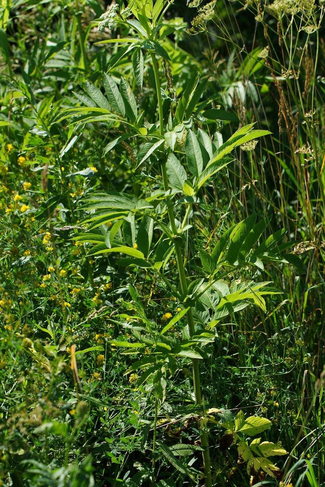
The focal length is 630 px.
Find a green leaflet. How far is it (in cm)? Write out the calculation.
Position in the image: (237, 141)
Edge pixels: (208, 162), (267, 130)
Size in the image = √((267 - 208)² + (162 - 130)²) = 67 px
True size ≈ 12.4 cm
Distance from the camera = focal length × true size / size in the image = 630 × 12.4 / 67 = 116.6 cm
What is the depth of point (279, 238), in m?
1.224
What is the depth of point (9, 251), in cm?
157.6
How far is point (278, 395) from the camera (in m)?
1.395
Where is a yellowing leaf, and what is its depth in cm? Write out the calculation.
Position in the image: (253, 425)
Edge pixels: (236, 428), (271, 423)
Size in the image = √((271 - 236)² + (428 - 423)²) = 35 px
True size ≈ 7.0 cm
Distance from the camera = focal length × true size / size in the image = 630 × 7.0 / 35 = 126.0 cm
